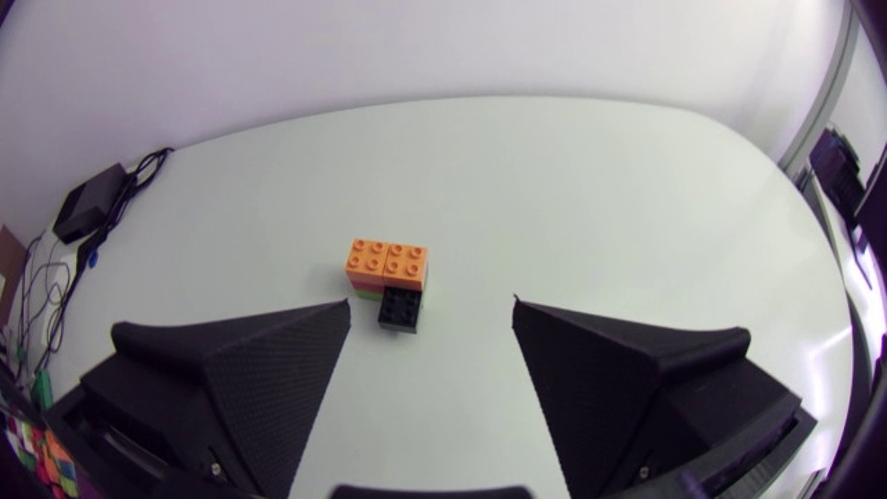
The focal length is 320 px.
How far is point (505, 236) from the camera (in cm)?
33.1
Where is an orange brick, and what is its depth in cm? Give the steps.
Position in the image: (408, 257)
Edge pixels: (402, 287), (408, 245)
Apparent size = √((408 - 402)² + (287 - 245)²) = 42 px
True size ≈ 3.4 cm
Distance = focal length × true size / apparent size = 320 × 3.4 / 42 = 25.9 cm
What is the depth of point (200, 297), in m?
0.29
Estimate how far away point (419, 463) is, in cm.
20.3
